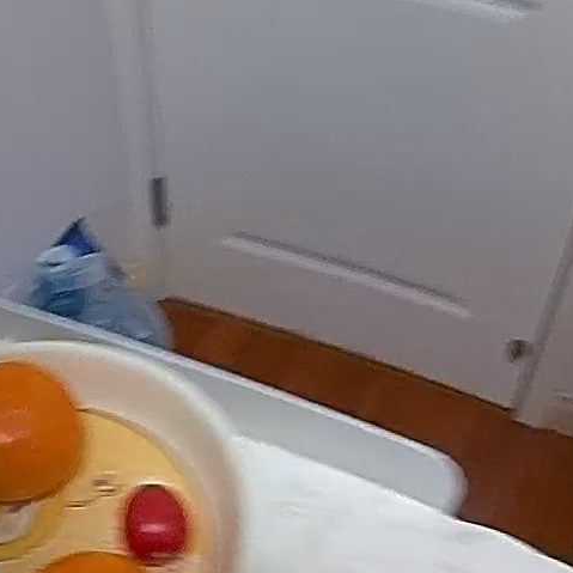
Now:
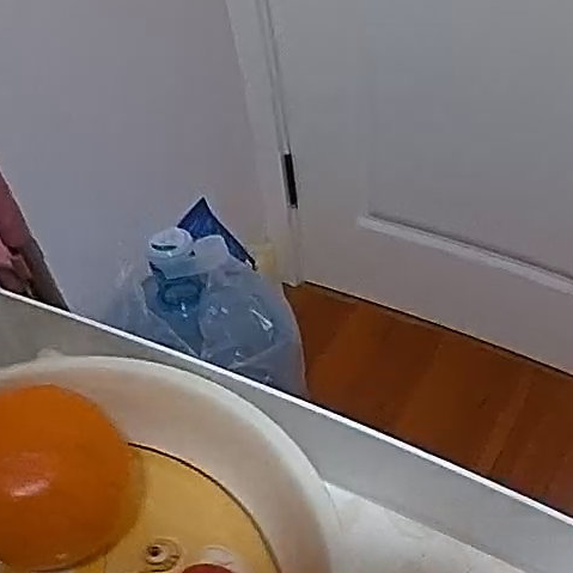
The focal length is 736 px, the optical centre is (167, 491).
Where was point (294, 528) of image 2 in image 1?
[213, 456]
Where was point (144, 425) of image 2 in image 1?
[90, 392]
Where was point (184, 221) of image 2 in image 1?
[63, 241]
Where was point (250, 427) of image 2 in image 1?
[175, 389]
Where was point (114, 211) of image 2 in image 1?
[0, 231]
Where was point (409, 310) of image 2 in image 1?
[269, 322]
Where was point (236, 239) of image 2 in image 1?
[111, 258]
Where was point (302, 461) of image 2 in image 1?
[217, 411]
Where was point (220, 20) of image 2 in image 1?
[104, 54]
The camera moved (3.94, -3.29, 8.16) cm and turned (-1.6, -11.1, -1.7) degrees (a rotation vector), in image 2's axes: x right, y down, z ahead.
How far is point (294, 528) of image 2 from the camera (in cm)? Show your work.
Same point in image 1: (213, 456)
Lens distortion: small
Corrected for the turn = (213, 456) rotated by (1.6, 11.1, 1.7) degrees = (361, 437)
Disparity in y = 437 - 528 = -91 px
Pixels from centre = 437 - 491 = -54 px
Depth = (focal length * move down - pixels from centre * move ahead) / disparity = (736 * (-3.29) - (-54) * 8.16) / (-91) = (-2421.44 - (-440.64)) / (-91) = -1980.8 / (-91) = 21.8 cm
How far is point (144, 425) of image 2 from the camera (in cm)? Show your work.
Same point in image 1: (90, 392)
Lens distortion: small
Corrected for the turn = (90, 392) rotated by (1.6, 11.1, 1.7) degrees = (236, 371)
Disparity in x = 236 - 144 = 92 px
Pixels from centre = 236 - 167 = 69 px
Depth = (focal length * move right - pixels from centre * move ahead) / disparity = (736 * 3.94 - 69 * 8.16) / 92 = (2899.84 - 563.04) / 92 = 2336.8 / 92 = 25.4 cm
